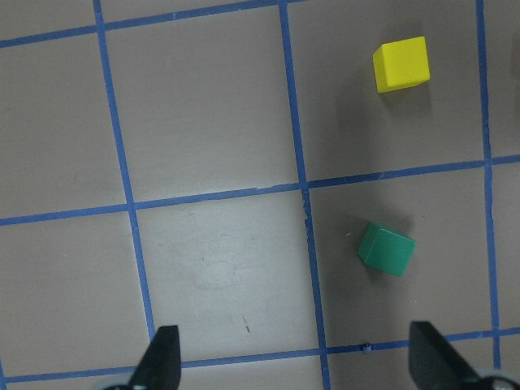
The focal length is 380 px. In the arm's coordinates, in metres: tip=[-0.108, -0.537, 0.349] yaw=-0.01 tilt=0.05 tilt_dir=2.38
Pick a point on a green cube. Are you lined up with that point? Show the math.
Green cube: at (385, 249)
Where the gripper would land: (283, 218)
Gap right in the picture ≈ 0.123 m
Gap up in the picture ≈ -0.034 m
Picture right, in the arm's axes = (cos(yaw), sin(yaw)) = (cos(-0.01), sin(-0.01)) = (1.000, -0.010)
Picture up, in the arm's axes = (-sin(yaw), cos(yaw)) = (0.010, 1.000)
Move = gap right · picture right + gap up · picture up = 0.123 · (1.000, -0.010) + (-0.034) · (0.010, 1.000) = (0.123, -0.035) m
Target = tip + move = (-0.108, -0.537) + (0.123, -0.035) = (0.015, -0.572) m
Distance to move = √(0.123² + (-0.035)²) = 0.128 m
Lined up (within 0.02 m)? 0.128 ≥ 0.02, so no
